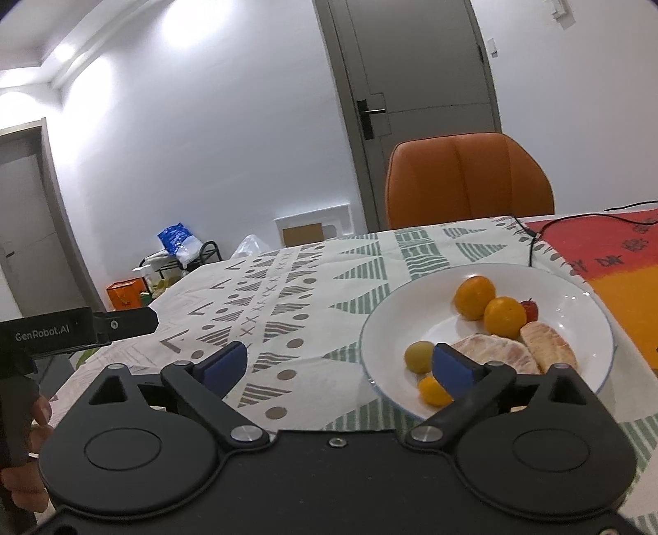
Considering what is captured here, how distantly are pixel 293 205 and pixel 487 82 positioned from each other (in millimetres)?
1389

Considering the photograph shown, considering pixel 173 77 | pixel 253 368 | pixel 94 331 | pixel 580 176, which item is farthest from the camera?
pixel 173 77

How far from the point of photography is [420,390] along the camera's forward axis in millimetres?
199

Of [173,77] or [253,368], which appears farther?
[173,77]

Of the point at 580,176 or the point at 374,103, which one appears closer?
the point at 580,176

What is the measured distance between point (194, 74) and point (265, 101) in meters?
0.559

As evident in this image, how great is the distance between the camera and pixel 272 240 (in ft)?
6.297

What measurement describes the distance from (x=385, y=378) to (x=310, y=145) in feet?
5.442

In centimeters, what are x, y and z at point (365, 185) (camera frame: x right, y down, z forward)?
(16.0, -48.9, 170.8)

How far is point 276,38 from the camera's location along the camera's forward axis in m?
1.383

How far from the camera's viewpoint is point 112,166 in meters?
1.810

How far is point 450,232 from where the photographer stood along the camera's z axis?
500 mm

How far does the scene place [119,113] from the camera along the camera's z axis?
1632mm

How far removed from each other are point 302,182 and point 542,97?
1365 mm

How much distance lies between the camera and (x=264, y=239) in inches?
75.70

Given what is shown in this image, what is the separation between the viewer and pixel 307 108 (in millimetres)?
1558

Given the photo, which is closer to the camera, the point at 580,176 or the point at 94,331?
the point at 94,331

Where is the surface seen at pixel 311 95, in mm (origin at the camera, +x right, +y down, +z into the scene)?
(-148, -991, 1525)

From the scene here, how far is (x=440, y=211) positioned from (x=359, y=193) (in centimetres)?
102.7

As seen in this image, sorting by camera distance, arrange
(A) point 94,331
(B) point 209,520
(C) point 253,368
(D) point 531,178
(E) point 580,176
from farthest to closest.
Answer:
(E) point 580,176
(D) point 531,178
(C) point 253,368
(A) point 94,331
(B) point 209,520

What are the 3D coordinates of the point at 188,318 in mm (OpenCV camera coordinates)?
(-223, 71, 418)

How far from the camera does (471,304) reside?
259mm

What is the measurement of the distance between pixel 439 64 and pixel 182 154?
1.681m
